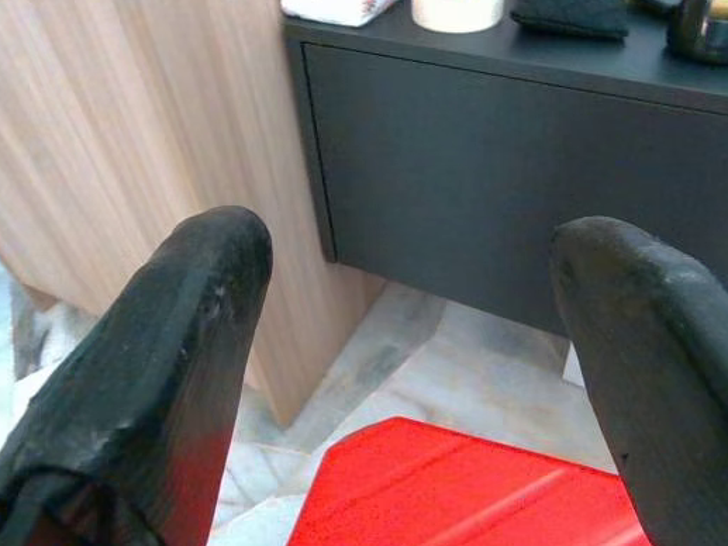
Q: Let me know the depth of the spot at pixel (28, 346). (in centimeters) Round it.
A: 105 cm
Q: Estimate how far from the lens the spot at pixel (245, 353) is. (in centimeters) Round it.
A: 9 cm
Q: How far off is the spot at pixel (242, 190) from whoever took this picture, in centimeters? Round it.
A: 62 cm
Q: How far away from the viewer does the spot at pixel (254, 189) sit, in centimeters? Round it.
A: 63 cm
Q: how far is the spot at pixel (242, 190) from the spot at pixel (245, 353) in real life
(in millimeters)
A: 545 mm
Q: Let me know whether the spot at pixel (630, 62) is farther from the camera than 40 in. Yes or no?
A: no
